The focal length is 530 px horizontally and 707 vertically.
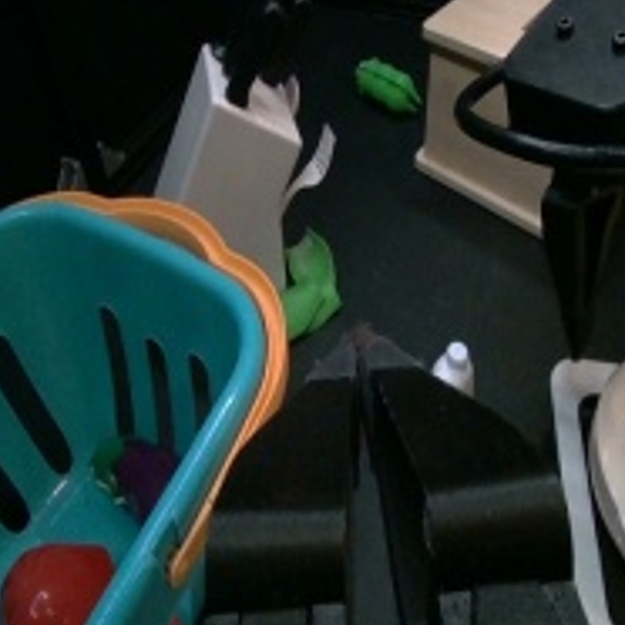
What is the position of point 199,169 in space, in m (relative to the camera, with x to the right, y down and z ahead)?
(-0.077, -0.074, 0.364)

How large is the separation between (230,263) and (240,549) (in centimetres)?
20.1

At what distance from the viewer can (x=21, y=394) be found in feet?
1.083

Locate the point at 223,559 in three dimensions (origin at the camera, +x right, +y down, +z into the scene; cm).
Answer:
(-1.2, 2.5, 7.2)

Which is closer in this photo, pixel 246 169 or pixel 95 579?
pixel 95 579

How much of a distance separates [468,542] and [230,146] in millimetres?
321

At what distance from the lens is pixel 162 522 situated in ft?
0.609

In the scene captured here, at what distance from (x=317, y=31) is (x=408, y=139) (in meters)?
0.258

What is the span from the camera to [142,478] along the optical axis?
32.0 cm

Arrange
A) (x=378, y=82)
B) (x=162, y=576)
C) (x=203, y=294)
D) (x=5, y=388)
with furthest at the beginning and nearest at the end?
(x=378, y=82) → (x=5, y=388) → (x=203, y=294) → (x=162, y=576)

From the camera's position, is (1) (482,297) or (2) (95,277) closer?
(2) (95,277)

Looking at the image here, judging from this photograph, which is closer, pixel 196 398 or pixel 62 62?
pixel 196 398

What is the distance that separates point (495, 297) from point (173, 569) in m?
0.346

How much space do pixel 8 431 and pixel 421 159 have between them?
0.420 metres

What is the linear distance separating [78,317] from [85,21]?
279 mm

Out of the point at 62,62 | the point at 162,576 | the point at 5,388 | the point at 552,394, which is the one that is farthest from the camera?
the point at 62,62

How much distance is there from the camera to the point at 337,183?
1.839ft

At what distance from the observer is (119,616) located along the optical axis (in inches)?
7.03

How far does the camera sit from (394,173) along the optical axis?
0.566 metres

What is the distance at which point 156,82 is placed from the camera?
0.606 meters

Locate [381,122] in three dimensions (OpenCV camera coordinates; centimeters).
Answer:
(8.3, -17.2, 62.4)

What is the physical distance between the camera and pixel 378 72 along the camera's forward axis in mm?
650

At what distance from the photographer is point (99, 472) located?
0.351 metres
